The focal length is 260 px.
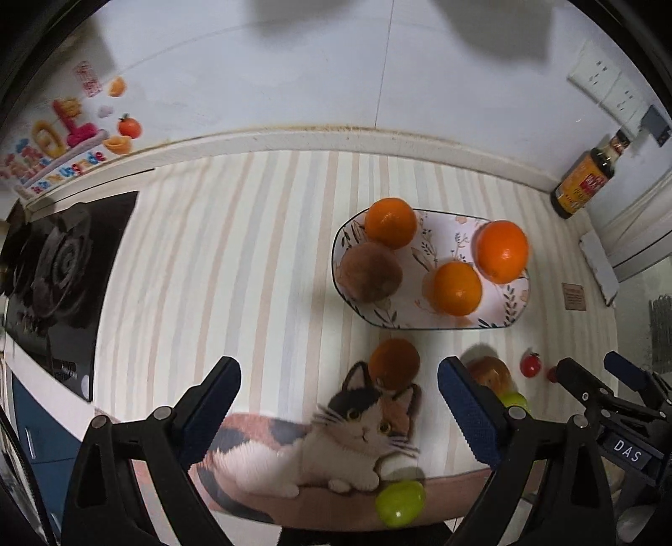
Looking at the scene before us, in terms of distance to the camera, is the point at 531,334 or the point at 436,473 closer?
the point at 436,473

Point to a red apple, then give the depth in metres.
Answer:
(489, 371), 0.228 metres

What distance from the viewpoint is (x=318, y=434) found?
0.840ft

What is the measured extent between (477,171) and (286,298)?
39.5 centimetres

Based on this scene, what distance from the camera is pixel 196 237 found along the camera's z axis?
332mm

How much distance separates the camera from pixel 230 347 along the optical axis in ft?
0.936

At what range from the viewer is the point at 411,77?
24.7 centimetres

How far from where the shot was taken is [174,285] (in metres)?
0.308

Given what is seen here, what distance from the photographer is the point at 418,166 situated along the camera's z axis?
0.380 meters

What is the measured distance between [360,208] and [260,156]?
0.198 meters

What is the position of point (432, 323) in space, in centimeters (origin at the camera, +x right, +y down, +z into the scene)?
(10.7, 4.3, 27.6)

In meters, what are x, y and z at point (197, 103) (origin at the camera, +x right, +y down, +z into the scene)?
(-0.217, -0.282, 0.280)

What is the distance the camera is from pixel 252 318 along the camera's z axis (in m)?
0.298

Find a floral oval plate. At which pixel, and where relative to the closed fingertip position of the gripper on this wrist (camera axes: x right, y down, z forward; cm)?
[437,229], offset (13.4, -11.1, 19.5)

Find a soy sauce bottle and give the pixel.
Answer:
(586, 176)

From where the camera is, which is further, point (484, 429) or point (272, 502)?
point (272, 502)

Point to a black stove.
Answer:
(63, 269)

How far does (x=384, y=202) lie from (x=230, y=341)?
0.245m

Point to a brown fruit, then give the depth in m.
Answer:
(369, 271), 0.248 m

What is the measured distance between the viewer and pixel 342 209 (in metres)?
0.348

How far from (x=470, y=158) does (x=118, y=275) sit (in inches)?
24.63

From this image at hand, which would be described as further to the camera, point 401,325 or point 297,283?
point 297,283
